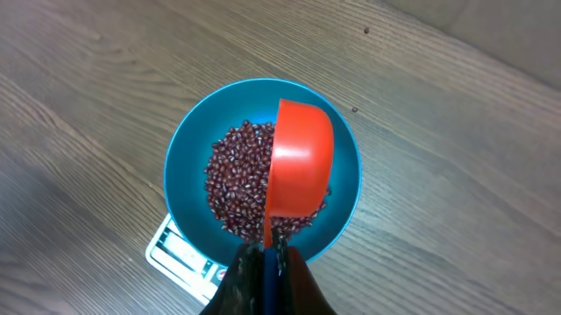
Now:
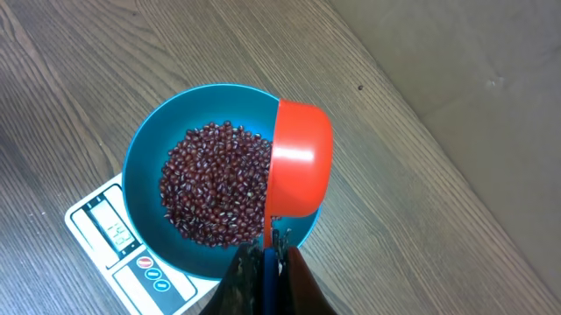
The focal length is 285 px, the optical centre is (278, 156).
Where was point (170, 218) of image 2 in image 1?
[227, 228]
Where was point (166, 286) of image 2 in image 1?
hidden
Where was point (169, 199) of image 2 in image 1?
[220, 211]
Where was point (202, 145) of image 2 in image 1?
[231, 152]
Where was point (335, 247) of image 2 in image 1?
[401, 200]
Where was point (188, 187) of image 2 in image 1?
[232, 195]
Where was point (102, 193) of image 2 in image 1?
[167, 227]
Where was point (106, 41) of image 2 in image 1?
[121, 96]
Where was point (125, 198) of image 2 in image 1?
[178, 224]
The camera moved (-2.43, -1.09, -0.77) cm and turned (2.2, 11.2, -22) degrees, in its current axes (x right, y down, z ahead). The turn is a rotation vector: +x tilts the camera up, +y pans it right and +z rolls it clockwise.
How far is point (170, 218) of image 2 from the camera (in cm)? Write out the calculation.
Match in image 1: (227, 228)
Lens distortion: small
With the camera's turn undone = (227, 228) rotated by (-2.2, -11.2, 22) degrees = (139, 207)
Disparity in x = 139 - 170 = -31 px
Pixels from centre = 139 - 278 = -139 px
Depth = (focal length × move right - pixels from centre × move ahead) / disparity = (285 × (-2.43) - (-139) × (-0.77)) / (-31) = (-692.55 - 107.03) / (-31) = -799.58 / (-31) = 25.8 cm
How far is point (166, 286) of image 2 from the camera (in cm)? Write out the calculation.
Match in image 1: hidden, so can't triangulate
Depth ≈ 28.1 cm
